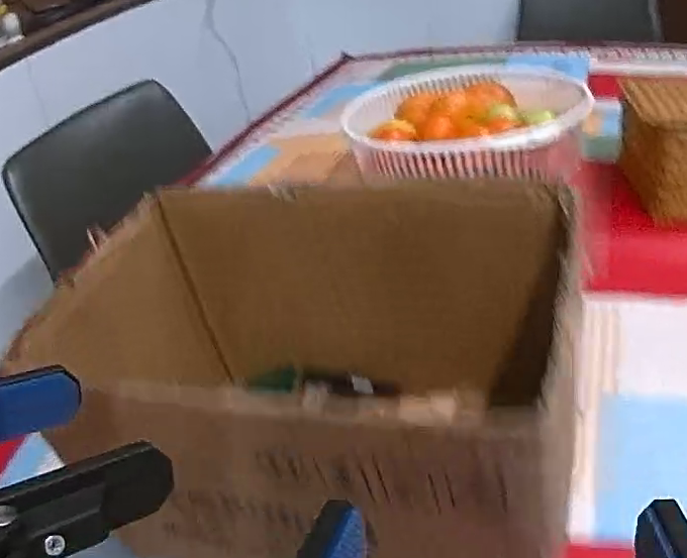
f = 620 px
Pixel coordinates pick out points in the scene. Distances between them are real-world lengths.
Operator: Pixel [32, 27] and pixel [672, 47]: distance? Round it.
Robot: The real-world distance between pixel [32, 27] and pixel [672, 47] is approximately 146 cm.
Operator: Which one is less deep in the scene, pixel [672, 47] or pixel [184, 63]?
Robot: Between pixel [672, 47] and pixel [184, 63], the one that comes first in depth is pixel [672, 47].
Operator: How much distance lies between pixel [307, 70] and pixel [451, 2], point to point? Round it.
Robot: The vector from pixel [307, 70] to pixel [451, 2] has a length of 53 cm.
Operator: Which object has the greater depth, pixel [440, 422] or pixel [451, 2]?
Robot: Of the two, pixel [440, 422] and pixel [451, 2], the farther is pixel [451, 2].
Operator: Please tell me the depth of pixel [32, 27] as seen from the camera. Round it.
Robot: Pixel [32, 27] lies at roughly 136 cm from the camera.
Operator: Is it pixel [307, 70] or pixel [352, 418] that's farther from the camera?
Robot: For pixel [307, 70] versus pixel [352, 418], the deeper object is pixel [307, 70].
